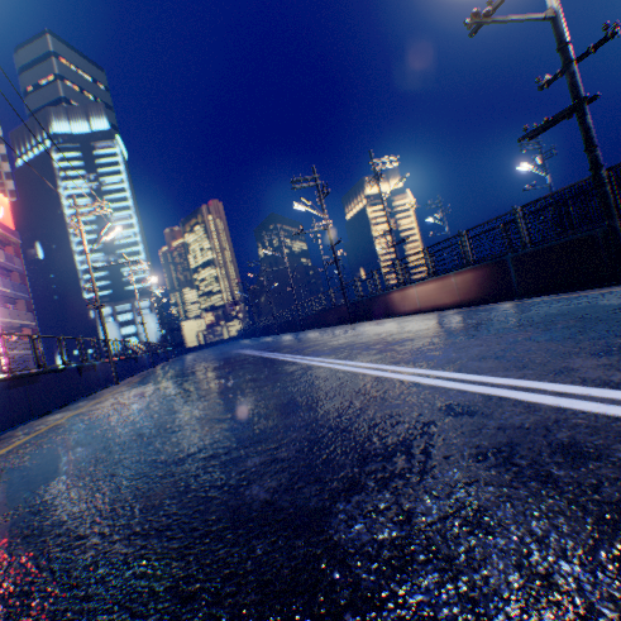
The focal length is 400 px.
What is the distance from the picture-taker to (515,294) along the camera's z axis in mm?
12461

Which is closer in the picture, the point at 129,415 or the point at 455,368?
the point at 455,368

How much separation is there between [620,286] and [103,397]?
48.4 feet

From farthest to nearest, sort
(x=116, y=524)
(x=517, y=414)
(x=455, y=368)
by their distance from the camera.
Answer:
(x=455, y=368) → (x=517, y=414) → (x=116, y=524)

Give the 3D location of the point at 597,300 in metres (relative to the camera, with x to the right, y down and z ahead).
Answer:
(5.18, -0.17, 7.56)

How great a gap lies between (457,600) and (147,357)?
126 ft

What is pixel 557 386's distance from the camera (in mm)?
3054

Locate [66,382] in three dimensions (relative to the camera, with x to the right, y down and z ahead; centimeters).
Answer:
(-893, 266, 1440)

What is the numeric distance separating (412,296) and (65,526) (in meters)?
16.8

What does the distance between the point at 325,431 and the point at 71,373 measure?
15.2m

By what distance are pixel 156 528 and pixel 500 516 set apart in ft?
5.68

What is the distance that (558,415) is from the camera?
248 cm

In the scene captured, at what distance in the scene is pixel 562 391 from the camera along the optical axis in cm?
291

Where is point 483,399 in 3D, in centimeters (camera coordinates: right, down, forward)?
(132, 68, 316)

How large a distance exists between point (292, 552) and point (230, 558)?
0.28 meters

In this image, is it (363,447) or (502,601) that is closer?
(502,601)

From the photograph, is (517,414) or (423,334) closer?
(517,414)

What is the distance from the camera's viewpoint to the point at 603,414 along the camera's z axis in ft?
7.70

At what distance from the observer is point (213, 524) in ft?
6.81

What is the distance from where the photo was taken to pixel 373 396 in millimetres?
4117

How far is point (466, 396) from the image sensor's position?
3345 mm

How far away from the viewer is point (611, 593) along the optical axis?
3.70 feet

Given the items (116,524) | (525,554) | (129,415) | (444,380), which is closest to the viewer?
(525,554)
